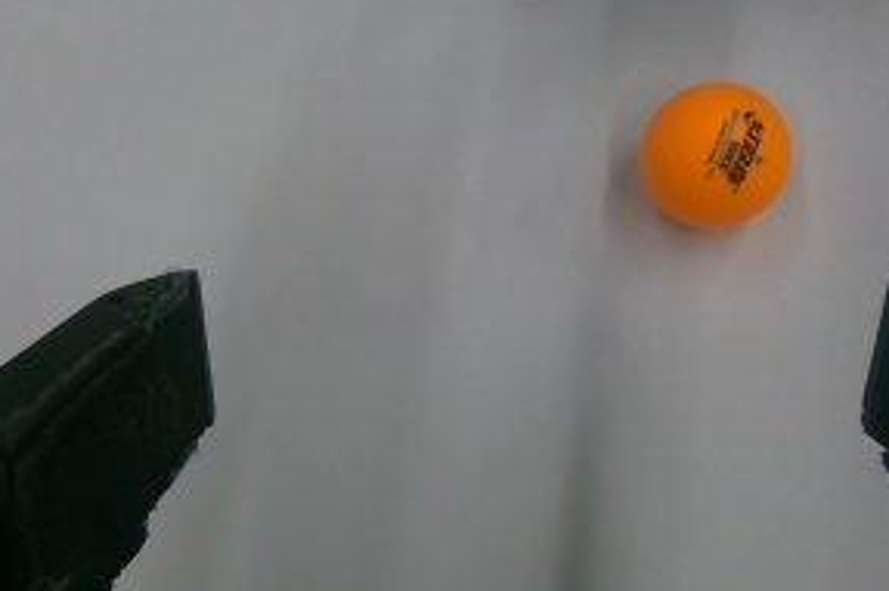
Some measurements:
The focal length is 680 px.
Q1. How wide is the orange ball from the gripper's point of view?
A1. 37 mm

